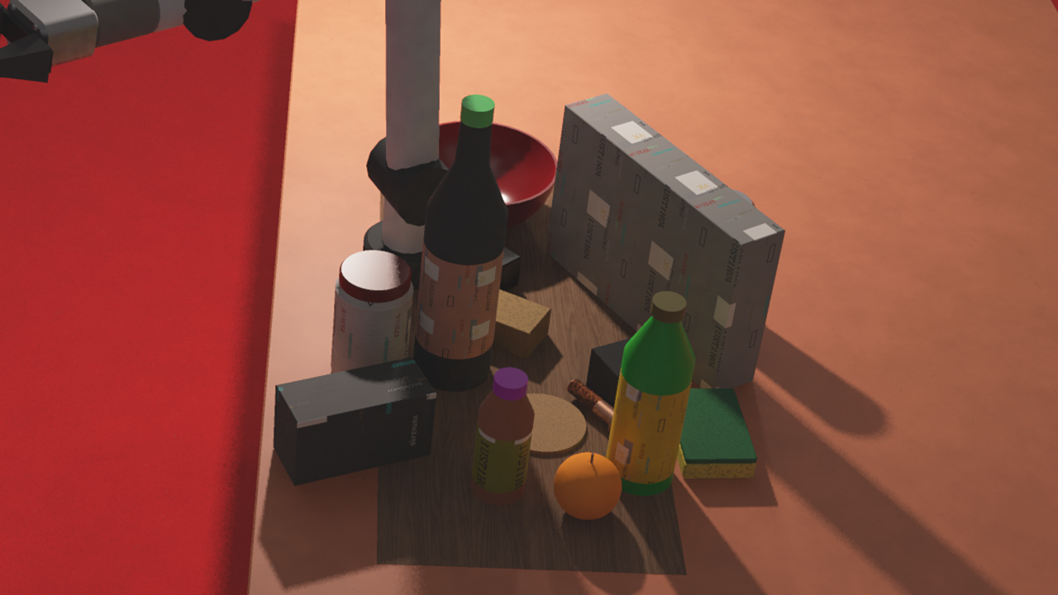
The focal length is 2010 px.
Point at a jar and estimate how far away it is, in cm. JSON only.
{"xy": [371, 311], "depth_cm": 186.1}
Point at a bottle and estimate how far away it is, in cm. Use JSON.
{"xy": [652, 399], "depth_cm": 177.8}
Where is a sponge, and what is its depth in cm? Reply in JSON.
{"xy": [715, 437], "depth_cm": 188.5}
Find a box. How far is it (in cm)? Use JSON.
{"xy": [662, 236], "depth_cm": 196.5}
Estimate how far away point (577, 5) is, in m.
2.609
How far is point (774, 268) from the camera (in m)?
1.917
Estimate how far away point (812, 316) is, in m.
2.101
